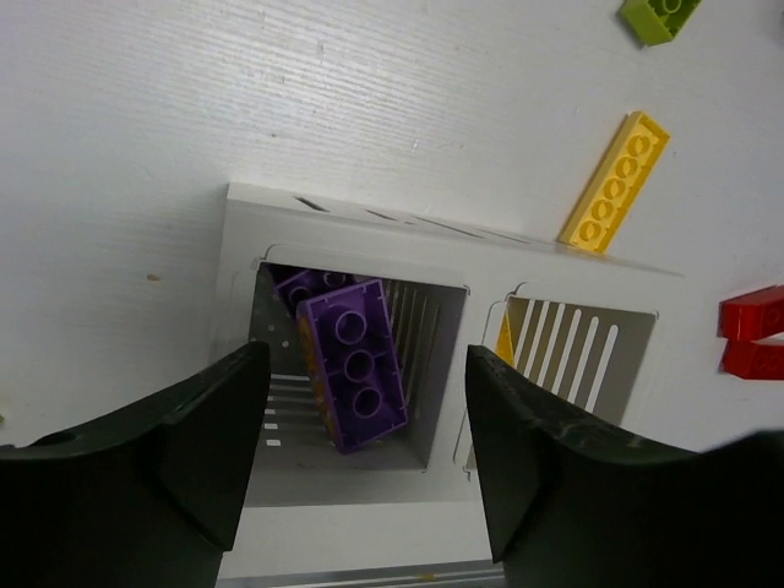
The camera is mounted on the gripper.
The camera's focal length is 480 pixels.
Q1. If I jog the gripper right, will it be heading toward the lime green lego at pixel column 657, row 21? (Y/N)
A1. Y

Q2. In the direction the gripper is pointing, would moving 6 cm leave the fingertips short of the purple lego at pixel column 344, row 324? (Y/N)
A2. N

Q3. Seen in this image, does the gripper lie left or right of the yellow lego at pixel column 638, row 146?
A3. left

Q4. Is the purple lego at pixel column 344, row 324 to the left or right of the lime green lego at pixel column 657, row 21 in the image?
A4. left

